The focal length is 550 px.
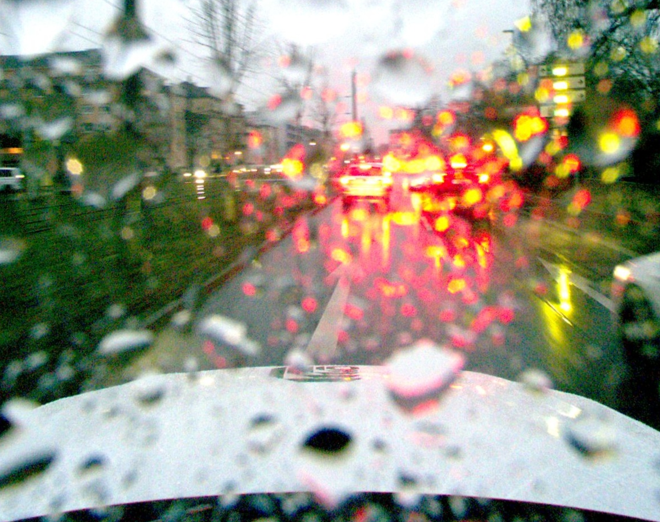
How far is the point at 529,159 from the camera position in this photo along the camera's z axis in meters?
23.4

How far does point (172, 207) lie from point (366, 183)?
6.55 metres

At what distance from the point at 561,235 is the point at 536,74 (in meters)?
18.0

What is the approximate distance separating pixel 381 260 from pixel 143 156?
12273 mm

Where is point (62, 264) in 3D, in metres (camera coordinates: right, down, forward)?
(-3.87, 0.03, 7.97)

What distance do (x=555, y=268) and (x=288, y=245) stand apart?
173 inches

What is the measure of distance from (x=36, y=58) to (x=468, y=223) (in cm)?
1989

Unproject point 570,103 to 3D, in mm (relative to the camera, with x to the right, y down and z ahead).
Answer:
(9937, -6406, 22426)

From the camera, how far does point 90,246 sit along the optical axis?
981 cm

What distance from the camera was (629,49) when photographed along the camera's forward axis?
20.7m

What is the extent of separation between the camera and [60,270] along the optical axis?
7.22 metres

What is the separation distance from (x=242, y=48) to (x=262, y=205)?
662 cm

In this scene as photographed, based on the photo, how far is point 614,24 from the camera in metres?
20.9

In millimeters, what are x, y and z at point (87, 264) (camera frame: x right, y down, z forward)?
(-3414, 39, 7772)

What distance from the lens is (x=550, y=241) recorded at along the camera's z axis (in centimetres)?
731

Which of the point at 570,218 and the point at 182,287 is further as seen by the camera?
the point at 570,218

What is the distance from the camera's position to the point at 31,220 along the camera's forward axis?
14.8 meters

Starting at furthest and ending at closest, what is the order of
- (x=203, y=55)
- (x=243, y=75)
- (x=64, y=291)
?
(x=203, y=55), (x=243, y=75), (x=64, y=291)

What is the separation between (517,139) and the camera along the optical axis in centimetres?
2332

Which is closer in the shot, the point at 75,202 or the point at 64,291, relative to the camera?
the point at 64,291

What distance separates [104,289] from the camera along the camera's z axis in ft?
20.5

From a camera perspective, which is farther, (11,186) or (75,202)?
(11,186)

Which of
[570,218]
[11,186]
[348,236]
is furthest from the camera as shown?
[11,186]
